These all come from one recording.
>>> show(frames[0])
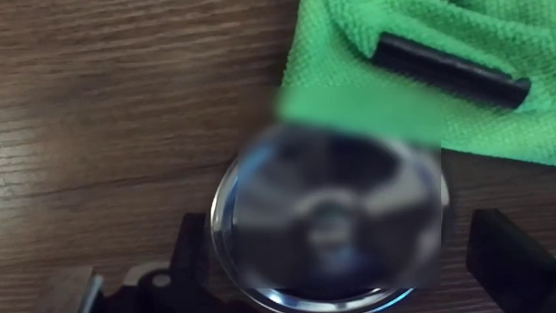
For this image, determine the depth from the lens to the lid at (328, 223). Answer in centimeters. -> 18.0cm.
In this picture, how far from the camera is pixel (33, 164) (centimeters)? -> 19.5cm.
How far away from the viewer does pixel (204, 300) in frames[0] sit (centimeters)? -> 10.9cm.
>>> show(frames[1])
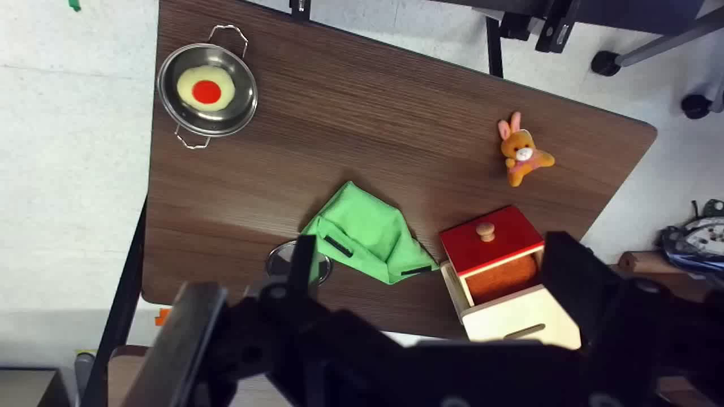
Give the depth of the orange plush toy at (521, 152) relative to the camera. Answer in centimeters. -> 50.3cm.
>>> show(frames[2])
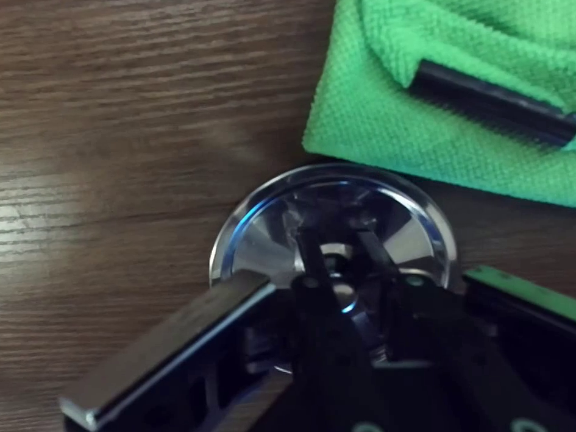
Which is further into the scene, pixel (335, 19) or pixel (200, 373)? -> Pixel (335, 19).
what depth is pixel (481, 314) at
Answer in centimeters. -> 12.2cm.
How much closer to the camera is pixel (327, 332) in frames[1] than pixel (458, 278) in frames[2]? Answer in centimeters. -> 8.7cm.
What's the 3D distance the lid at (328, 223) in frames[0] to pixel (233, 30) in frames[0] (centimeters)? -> 7.9cm.
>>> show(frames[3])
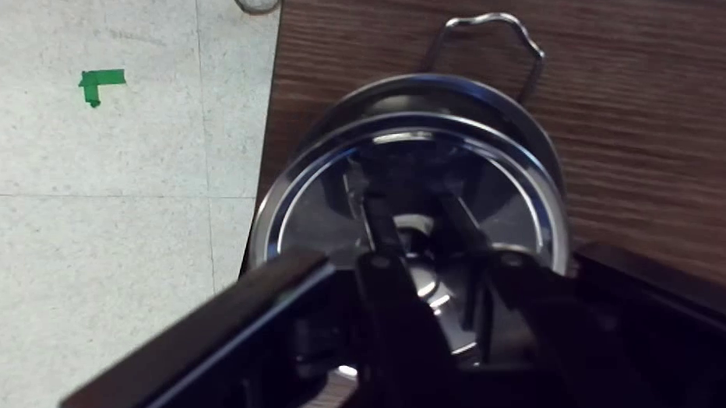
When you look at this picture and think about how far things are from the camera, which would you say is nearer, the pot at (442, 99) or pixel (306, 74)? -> The pot at (442, 99).
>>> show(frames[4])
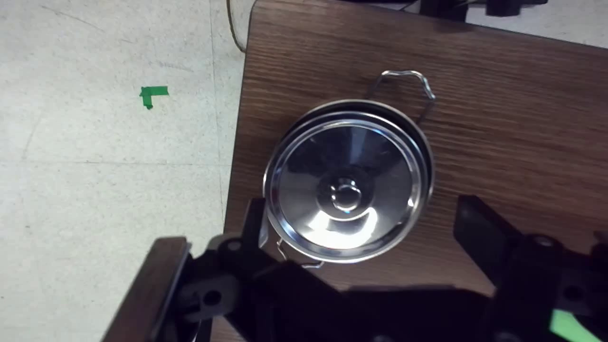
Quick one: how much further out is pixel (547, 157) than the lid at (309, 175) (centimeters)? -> 4.6cm.
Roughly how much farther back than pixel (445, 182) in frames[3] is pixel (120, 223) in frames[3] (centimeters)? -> 78.6cm.
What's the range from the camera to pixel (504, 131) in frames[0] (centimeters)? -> 16.7cm.
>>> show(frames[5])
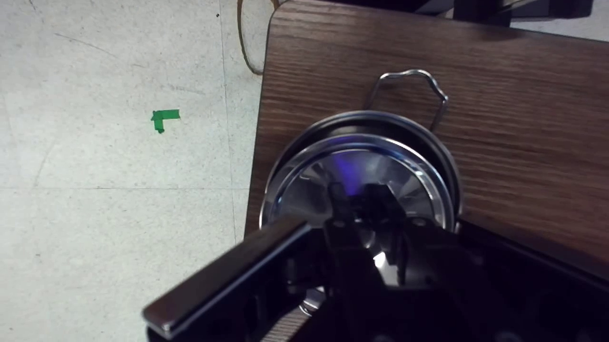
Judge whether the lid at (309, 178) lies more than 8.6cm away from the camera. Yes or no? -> Yes.
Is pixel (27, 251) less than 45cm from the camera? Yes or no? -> No.
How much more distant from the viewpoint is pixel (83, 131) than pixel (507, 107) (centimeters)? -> 73.9cm.
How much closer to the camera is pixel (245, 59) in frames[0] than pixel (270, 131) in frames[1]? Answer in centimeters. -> 31.2cm.
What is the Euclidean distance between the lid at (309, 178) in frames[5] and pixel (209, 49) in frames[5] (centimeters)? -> 78.0cm.
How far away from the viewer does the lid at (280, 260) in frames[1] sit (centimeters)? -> 60.1cm.
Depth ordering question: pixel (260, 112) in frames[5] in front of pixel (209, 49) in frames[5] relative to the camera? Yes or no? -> Yes.
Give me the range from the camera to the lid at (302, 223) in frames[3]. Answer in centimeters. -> 17.8cm.
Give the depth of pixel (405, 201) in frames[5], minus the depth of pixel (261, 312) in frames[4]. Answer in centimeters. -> 6.0cm.
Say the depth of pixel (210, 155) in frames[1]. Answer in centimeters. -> 50.1cm.
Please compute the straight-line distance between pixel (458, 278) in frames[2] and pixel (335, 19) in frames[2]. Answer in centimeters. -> 11.1cm.
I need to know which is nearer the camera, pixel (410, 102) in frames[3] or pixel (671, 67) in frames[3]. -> Pixel (410, 102) in frames[3].
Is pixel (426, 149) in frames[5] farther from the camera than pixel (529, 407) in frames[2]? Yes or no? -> Yes.
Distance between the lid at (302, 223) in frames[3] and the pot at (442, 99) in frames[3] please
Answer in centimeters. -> 5.8cm.
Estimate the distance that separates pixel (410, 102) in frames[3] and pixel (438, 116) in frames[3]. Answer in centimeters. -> 1.3cm.
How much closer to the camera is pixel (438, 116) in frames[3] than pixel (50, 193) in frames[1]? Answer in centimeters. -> 106.2cm.
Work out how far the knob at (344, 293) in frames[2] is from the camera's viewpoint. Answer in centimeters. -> 12.7cm.
